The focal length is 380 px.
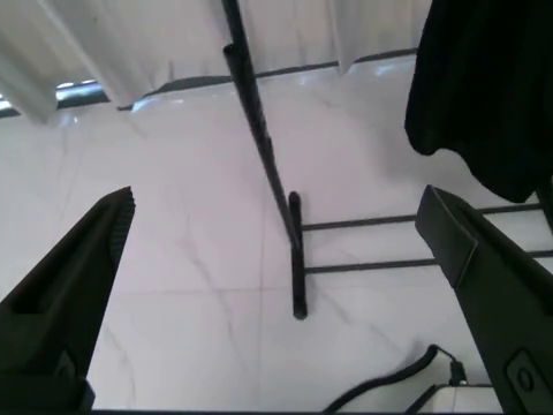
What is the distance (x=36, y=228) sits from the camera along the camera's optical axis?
137.8 centimetres

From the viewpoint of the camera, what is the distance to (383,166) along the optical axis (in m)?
1.287

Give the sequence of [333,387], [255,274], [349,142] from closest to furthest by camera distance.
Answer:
[333,387] < [255,274] < [349,142]

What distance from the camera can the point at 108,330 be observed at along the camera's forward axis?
1112 millimetres

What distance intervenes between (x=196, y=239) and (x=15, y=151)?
107.4cm

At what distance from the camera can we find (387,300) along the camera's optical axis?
106.5cm

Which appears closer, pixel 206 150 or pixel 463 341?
pixel 463 341

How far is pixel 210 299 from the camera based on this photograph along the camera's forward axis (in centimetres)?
113.9

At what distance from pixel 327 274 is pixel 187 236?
48.9 cm

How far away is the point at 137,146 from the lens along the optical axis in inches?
59.83

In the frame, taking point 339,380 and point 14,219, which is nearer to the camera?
point 339,380

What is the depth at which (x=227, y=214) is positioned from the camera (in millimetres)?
1287

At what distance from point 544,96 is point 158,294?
1.068 m

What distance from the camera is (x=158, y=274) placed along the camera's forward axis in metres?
1.206

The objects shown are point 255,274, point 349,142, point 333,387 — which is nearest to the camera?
point 333,387

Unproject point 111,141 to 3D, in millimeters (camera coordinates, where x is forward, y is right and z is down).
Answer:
(1563, -716, -287)

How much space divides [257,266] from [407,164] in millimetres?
602

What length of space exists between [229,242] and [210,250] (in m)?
0.070

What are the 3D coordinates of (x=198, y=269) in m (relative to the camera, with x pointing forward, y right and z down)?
(1.196, -0.252, 0.201)

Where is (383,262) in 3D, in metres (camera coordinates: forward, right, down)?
(1.118, 0.311, 0.161)

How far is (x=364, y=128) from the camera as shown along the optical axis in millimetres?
1378

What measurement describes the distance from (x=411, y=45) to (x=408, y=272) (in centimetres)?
90.6

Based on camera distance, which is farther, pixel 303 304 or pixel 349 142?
pixel 349 142
